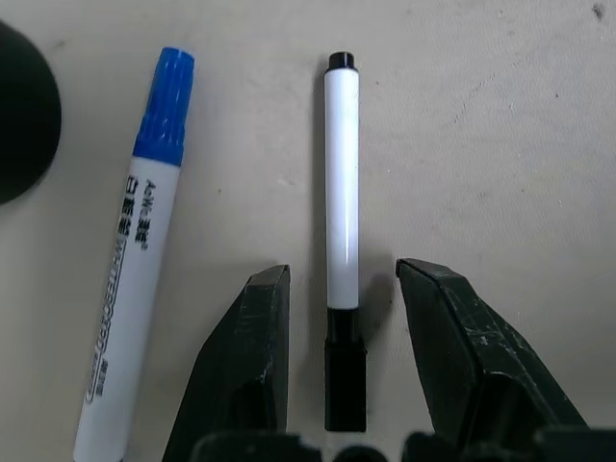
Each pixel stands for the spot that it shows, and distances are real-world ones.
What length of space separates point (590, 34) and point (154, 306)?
0.483 feet

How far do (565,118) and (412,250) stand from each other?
5.8 centimetres

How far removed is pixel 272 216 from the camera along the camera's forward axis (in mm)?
110

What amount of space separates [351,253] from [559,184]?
2.51 inches

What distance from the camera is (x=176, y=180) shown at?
107 mm

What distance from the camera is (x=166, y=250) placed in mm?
111

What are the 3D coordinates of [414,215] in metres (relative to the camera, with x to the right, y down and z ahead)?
(0.030, -0.005, 0.108)

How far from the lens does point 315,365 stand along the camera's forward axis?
0.359 ft

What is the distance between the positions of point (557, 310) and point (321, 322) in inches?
2.69

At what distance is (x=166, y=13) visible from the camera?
0.353 feet

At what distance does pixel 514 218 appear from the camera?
0.356 feet

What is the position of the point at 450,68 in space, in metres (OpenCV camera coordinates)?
(0.041, -0.047, 0.107)

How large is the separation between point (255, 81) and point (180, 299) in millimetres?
67

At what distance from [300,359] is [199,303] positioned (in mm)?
34

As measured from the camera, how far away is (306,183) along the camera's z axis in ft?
0.358

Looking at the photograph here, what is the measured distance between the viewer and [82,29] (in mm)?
108

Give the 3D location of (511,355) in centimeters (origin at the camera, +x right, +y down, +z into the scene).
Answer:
(3.5, 2.1, 6.5)

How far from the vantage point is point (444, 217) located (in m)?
0.109
